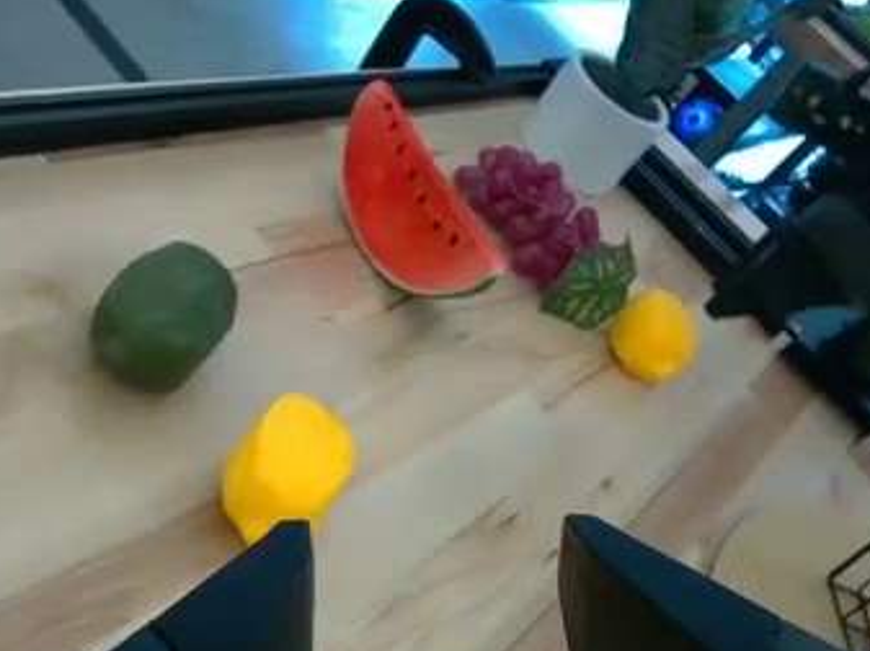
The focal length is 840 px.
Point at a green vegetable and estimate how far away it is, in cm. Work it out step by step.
Pixel: (163, 313)
Edge pixels: (113, 373), (212, 257)
Span in pixels = √((212 − 113)² + (373 − 257)²) = 153 px
Actual span ≈ 6.6 cm
Depth = focal length × actual span / span in pixels = 840 × 6.6 / 153 = 36.2 cm
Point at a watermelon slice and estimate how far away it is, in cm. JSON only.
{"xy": [429, 249], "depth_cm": 45.7}
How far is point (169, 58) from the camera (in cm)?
211.9
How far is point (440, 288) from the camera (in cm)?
45.2
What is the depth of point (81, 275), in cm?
38.2
